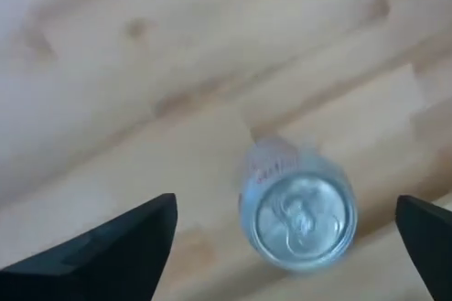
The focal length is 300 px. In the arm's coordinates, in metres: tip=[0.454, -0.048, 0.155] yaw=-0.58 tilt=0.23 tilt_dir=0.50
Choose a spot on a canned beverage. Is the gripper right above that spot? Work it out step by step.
Canned beverage: at (297, 199)
Where the gripper would land: (272, 182)
Error right in the image: about 0.013 m
Error up in the image: about -0.008 m
Image right, in the arm's axes = (cos(yaw), sin(yaw)) = (cos(-0.58), sin(-0.58)) = (0.836, -0.548)
Image up, in the arm's axes = (-sin(yaw), cos(yaw)) = (0.548, 0.836)
Move = error right * image right + error up * image up = 0.013 * (0.836, -0.548) + (-0.008) * (0.548, 0.836) = (0.006, -0.014) m
New position = tip + move = (0.454, -0.048) + (0.006, -0.014) = (0.460, -0.062) m
Distance to move = sqrt(0.006^2 + (-0.014)^2) = 0.015 m
Lined up (within 0.02 m)? 0.015 < 0.02, so yes
